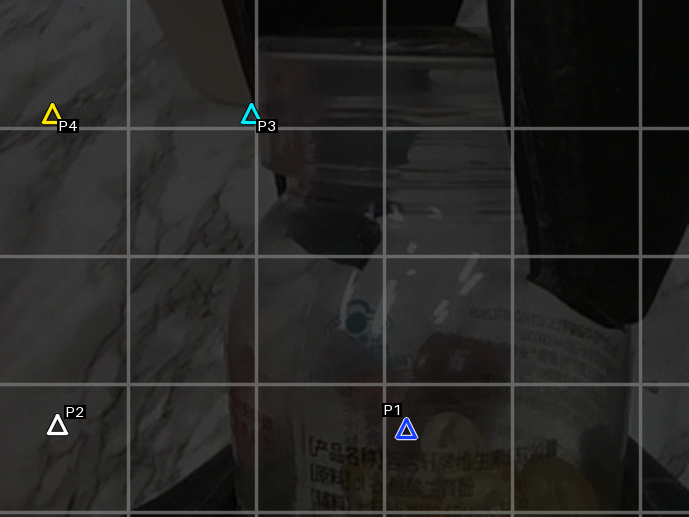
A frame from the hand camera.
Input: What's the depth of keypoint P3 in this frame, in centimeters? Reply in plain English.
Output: It's roughly 51.6 cm from the lens.
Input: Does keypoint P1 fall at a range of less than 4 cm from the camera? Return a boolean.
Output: false
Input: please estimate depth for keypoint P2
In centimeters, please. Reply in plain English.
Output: 40.5 cm, roughly.
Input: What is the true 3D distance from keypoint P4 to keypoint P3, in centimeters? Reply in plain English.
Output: About 11.9 cm apart.
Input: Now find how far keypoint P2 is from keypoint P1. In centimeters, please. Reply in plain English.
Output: About 34.5 cm, straight-line.
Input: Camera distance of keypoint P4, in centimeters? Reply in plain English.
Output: Looks like 54.5 cm.
